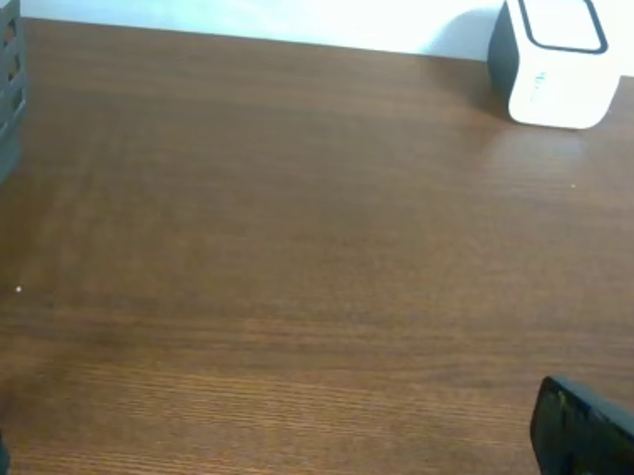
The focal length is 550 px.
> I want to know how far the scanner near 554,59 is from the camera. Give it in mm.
484mm
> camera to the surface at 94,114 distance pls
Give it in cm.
43.3cm
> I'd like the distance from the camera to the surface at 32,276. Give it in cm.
29.8cm
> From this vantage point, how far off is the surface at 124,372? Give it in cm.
26.3cm
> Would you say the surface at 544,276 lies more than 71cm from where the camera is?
no
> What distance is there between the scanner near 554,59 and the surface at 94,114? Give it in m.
0.397m
